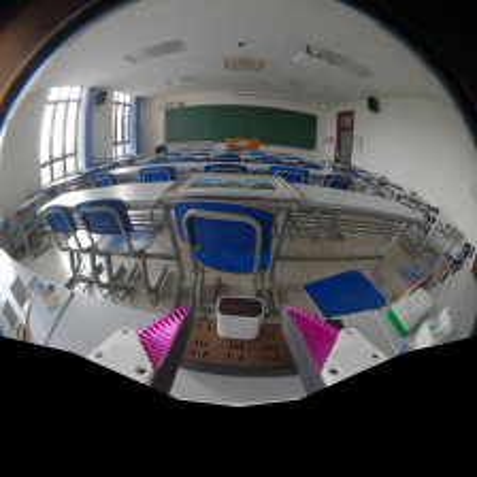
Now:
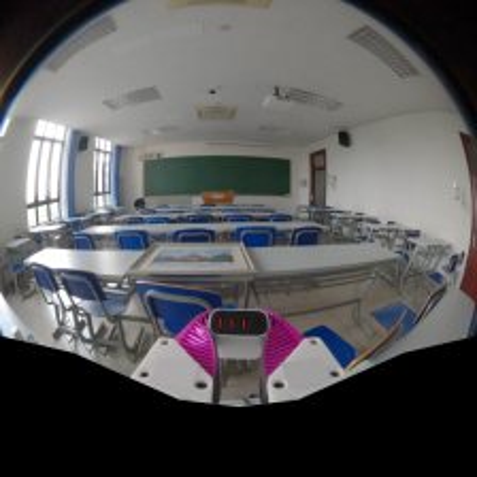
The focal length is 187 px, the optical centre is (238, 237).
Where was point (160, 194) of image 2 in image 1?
[183, 141]
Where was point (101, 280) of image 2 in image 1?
[129, 207]
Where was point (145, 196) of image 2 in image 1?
[167, 143]
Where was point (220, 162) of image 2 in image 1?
[245, 111]
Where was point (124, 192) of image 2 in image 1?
[145, 140]
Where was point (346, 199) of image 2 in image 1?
[371, 161]
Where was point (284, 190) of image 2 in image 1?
[309, 144]
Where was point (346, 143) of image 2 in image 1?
[374, 109]
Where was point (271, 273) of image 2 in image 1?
[315, 203]
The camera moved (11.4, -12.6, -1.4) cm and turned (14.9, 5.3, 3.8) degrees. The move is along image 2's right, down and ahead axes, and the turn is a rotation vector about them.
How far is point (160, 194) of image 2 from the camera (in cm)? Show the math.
Match in image 1: (183, 141)
Lens distortion: too large to triangulate
Estimated depth: about 618.3 cm
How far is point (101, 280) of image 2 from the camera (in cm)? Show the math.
Match in image 1: (129, 207)
Lens distortion: too large to triangulate
Estimated depth: about 72.7 cm
